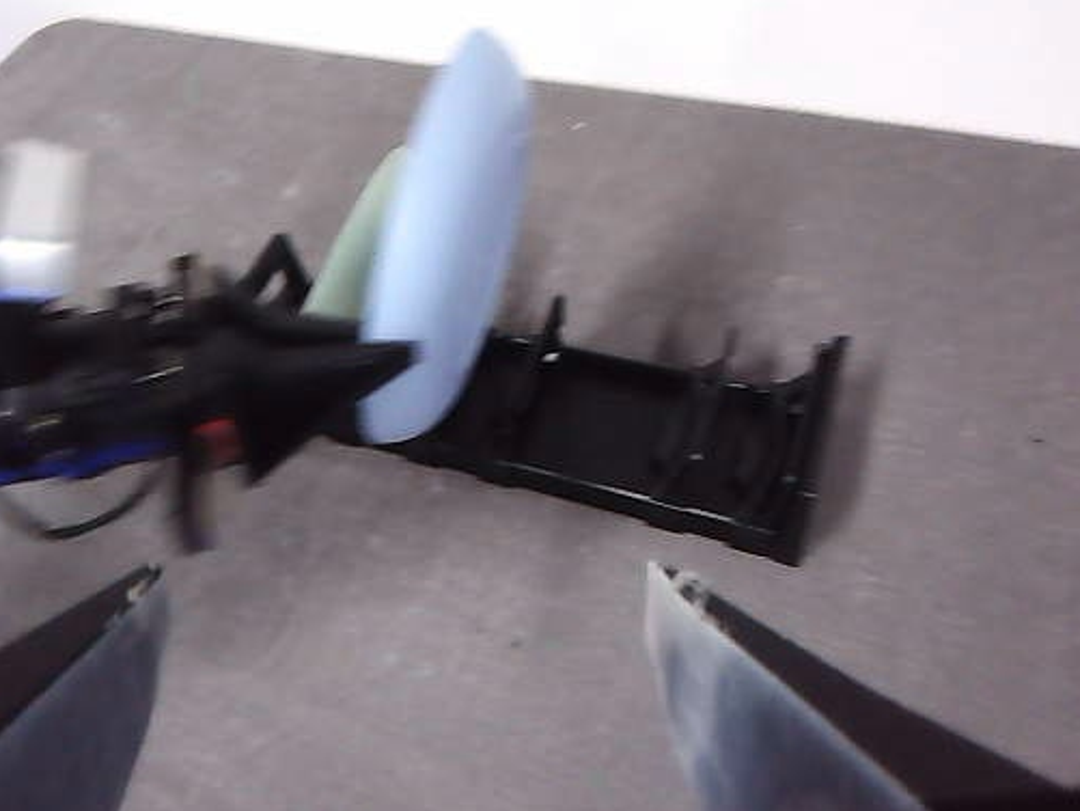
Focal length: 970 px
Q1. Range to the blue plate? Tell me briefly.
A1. Roughly 16.7 inches from the viewpoint.

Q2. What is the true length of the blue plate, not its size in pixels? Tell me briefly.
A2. 7.8 inches, roughly.

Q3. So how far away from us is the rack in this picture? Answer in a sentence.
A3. That's 25.0 inches.

